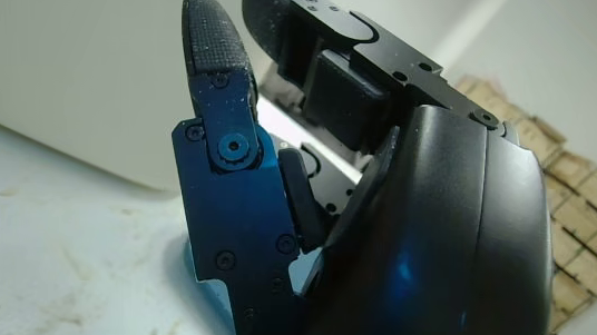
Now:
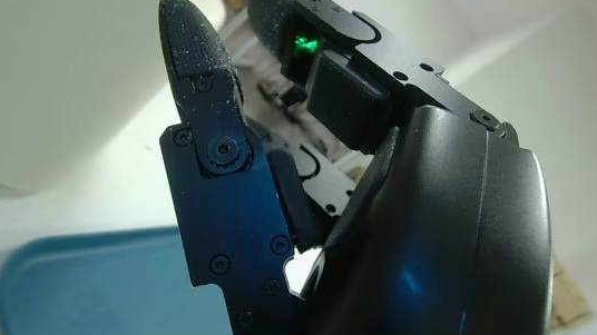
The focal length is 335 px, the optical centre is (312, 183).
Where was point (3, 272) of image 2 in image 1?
[181, 253]
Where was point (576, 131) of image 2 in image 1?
out of view
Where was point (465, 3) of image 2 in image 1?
out of view
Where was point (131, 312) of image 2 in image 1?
hidden
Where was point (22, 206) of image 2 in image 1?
[171, 206]
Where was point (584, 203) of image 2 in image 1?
out of view
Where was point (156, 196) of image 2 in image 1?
hidden
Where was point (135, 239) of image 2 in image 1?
hidden
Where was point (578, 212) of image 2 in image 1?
out of view
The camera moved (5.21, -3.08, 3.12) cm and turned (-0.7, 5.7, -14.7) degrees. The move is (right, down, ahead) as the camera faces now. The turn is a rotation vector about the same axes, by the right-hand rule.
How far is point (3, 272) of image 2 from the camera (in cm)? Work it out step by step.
Same point in image 1: (181, 253)
Lens distortion: small
Corrected for the turn = (181, 253) rotated by (0.7, -5.7, 14.7) degrees = (128, 211)
Disparity in x = 128 − 3 = 125 px
Pixels from centre = 128 − 312 = -184 px
Depth = (focal length × move right − pixels from centre × move ahead) / disparity = (335 × 5.21 − (-184) × 3.12) / 125 = (1745.35 − (-574.08)) / 125 = 2319.43 / 125 = 18.6 cm
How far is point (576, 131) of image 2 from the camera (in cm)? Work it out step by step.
Same point in image 1: out of view, so can't triangulate
Depth by eye ≈ 295.5 cm
